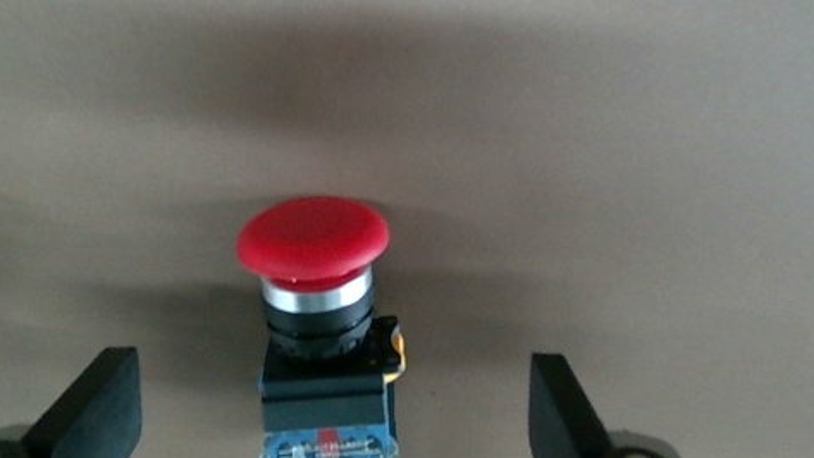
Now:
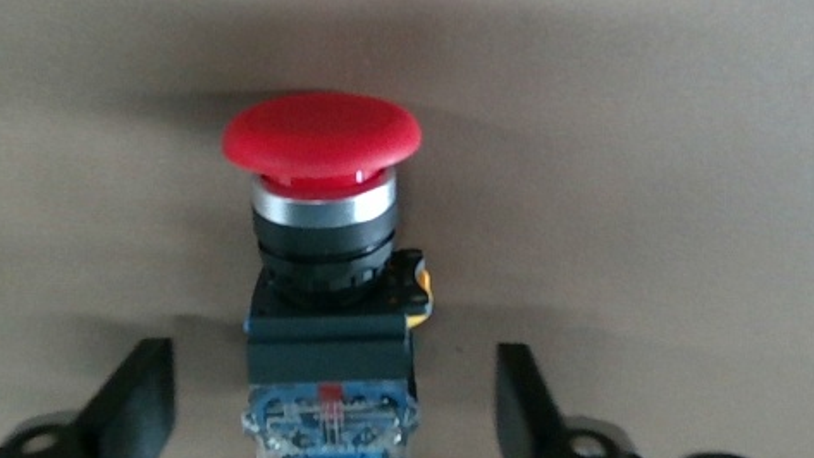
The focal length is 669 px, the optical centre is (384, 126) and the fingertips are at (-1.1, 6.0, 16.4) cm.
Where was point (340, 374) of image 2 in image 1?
[335, 422]
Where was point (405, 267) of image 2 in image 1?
[383, 332]
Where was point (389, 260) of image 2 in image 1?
[370, 328]
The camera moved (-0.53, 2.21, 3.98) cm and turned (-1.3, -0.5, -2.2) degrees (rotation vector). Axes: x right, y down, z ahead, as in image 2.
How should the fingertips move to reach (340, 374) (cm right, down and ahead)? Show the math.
In image 1: (335, 422)
Lens distortion: small
With the camera's turn undone = (335, 422) rotated by (1.3, 0.5, 2.2) degrees = (330, 402)
Shift in y = 402 - 374 = 28 px
Pixels from centre = 402 - 126 = 276 px
Depth = (focal length × move down - pixels from centre × move ahead) / shift = (669 × 2.21 - 276 × 3.98) / 28 = (1478.49 - 1098.48) / 28 = 380.01 / 28 = 13.6 cm
Right of the camera = (x - centre x) × depth / focal length = (340 - 384) × 13.6 / 669 = -0.9 cm
Down from the camera = (y - centre y) × depth / focal length = (374 - 126) × 13.6 / 669 = 5.0 cm
Offset = (right, down, depth) - fingertips = (-0.9, 5.0, 13.6) - (-1.1, 6.0, 16.4) = (0.2, -1.0, -2.8) cm
Would closing now pinch that exact spot? maybe
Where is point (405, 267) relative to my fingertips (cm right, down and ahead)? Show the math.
In image 1: (383, 332)
Lens distortion: small
With the camera's turn undone = (383, 332) rotated by (1.3, 0.5, 2.2) degrees = (381, 315)
Shift in y = 315 - 267 = 48 px
Pixels from centre = 315 - 126 = 189 px
Depth = (focal length × move down - pixels from centre × move ahead) / shift = (669 × 2.21 - 189 × 3.98) / 48 = (1478.49 - 752.22) / 48 = 726.27 / 48 = 15.1 cm
Right of the camera = (x - centre x) × depth / focal length = (405 - 384) × 15.1 / 669 = 0.5 cm
Down from the camera = (y - centre y) × depth / focal length = (267 - 126) × 15.1 / 669 = 3.2 cm
Offset = (right, down, depth) - fingertips = (0.5, 3.2, 15.1) - (-1.1, 6.0, 16.4) = (1.6, -2.8, -1.3) cm
Would closing now pinch that exact spot? no
